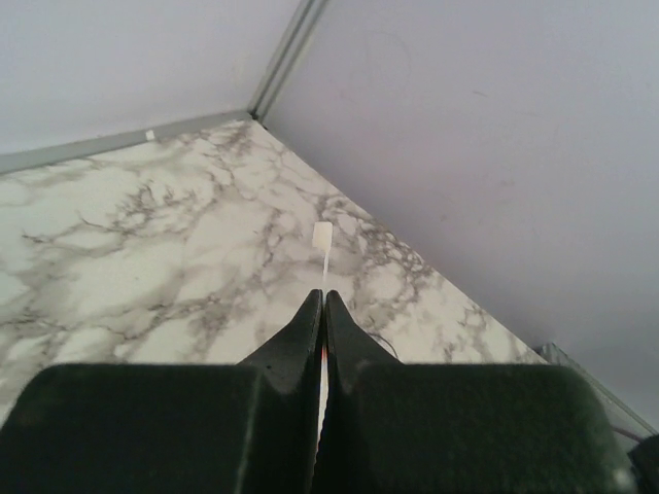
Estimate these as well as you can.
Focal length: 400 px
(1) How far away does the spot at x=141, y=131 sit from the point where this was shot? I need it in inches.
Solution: roughly 21 in
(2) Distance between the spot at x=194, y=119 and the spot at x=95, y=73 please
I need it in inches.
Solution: roughly 8 in
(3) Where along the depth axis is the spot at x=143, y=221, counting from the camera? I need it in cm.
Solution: roughly 43 cm
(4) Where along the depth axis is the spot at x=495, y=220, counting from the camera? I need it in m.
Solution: roughly 0.72 m
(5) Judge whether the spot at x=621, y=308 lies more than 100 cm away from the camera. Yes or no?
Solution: no
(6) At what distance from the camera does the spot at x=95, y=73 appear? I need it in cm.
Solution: roughly 44 cm
